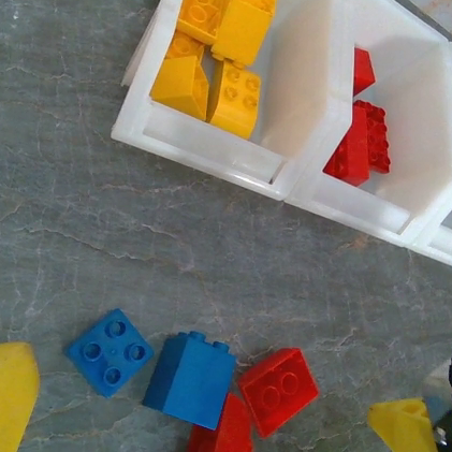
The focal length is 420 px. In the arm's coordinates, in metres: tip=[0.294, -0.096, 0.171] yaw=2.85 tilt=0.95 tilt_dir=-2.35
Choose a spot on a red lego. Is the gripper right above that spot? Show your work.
Red lego: at (277, 387)
Going straight down, the gripper lands at: (88, 361)
Offset right in the picture ≈ 0.112 m
Offset up in the picture ≈ -0.015 m
Picture right, in the arm's axes = (cos(yaw), sin(yaw)) = (cos(2.85), sin(2.85)) = (-0.958, 0.287)
Picture up, in the arm's axes = (-sin(yaw), cos(yaw)) = (-0.287, -0.958)
Move = offset right · picture right + offset up · picture up = 0.112 · (-0.958, 0.287) + (-0.015) · (-0.287, -0.958) = (-0.103, 0.047) m
Target = tip + move = (0.294, -0.096) + (-0.103, 0.047) = (0.191, -0.049) m
Length of the move = √((-0.103)² + 0.047²) = 0.113 m
Lined up (within 0.02 m)? 0.113 ≥ 0.02, so no
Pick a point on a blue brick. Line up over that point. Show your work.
Blue brick: at (110, 350)
Going straight down, the gripper lands at: (88, 361)
Offset right in the picture ≈ 0.011 m
Offset up in the picture ≈ 0.005 m
Picture right, in the arm's axes = (cos(yaw), sin(yaw)) = (cos(2.85), sin(2.85)) = (-0.958, 0.287)
Picture up, in the arm's axes = (-sin(yaw), cos(yaw)) = (-0.287, -0.958)
Move = offset right · picture right + offset up · picture up = 0.011 · (-0.958, 0.287) + 0.005 · (-0.287, -0.958) = (-0.012, -0.002) m
Target = tip + move = (0.294, -0.096) + (-0.012, -0.002) = (0.282, -0.098) m
Length of the move = √((-0.012)² + (-0.002)²) = 0.012 m
Lined up before the move (within 0.02 m)? 0.012 < 0.02, so yes
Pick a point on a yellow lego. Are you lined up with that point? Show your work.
Yellow lego: at (234, 92)
Going straight down, the gripper lands at: (88, 361)
Offset right in the picture ≈ 0.078 m
Offset up in the picture ≈ 0.177 m
Picture right, in the arm's axes = (cos(yaw), sin(yaw)) = (cos(2.85), sin(2.85)) = (-0.958, 0.287)
Picture up, in the arm's axes = (-sin(yaw), cos(yaw)) = (-0.287, -0.958)
Move = offset right · picture right + offset up · picture up = 0.078 · (-0.958, 0.287) + 0.177 · (-0.287, -0.958) = (-0.126, -0.147) m
Target = tip + move = (0.294, -0.096) + (-0.126, -0.147) = (0.168, -0.243) m
Length of the move = √((-0.126)² + (-0.147)²) = 0.194 m
Lined up (within 0.02 m)? 0.194 ≥ 0.02, so no
